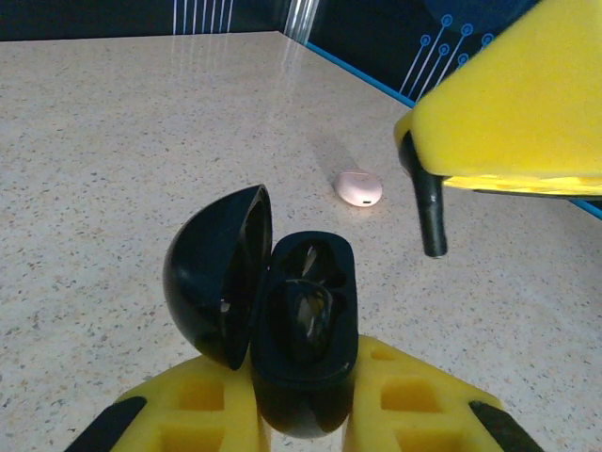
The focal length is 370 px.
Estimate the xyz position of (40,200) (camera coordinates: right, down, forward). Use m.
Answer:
(-0.190, -0.018, 0.264)

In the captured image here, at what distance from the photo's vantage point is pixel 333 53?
73.8 centimetres

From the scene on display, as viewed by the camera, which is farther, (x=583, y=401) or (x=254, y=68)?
(x=254, y=68)

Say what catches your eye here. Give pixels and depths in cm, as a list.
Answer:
- glossy dark earbud (306, 318): 6.2 cm
- black charging case (282, 301): 6.5 cm
- worktop (113, 141): 33.5 cm

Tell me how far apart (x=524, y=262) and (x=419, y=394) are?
378 mm

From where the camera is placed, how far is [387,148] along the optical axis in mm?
481

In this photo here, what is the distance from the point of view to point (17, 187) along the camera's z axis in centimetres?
26.6

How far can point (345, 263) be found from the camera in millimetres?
88

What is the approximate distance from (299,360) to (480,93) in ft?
0.185

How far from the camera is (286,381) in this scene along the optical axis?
0.060m

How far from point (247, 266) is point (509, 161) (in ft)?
0.174

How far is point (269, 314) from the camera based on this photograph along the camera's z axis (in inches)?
2.73

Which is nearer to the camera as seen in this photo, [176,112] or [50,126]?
[50,126]

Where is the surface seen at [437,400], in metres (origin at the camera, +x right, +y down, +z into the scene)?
(0.023, 0.030, 0.062)

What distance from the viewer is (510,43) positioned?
0.197ft

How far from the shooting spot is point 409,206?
0.396m

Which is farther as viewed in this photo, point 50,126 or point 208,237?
point 50,126

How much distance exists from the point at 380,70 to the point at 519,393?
59.8 cm
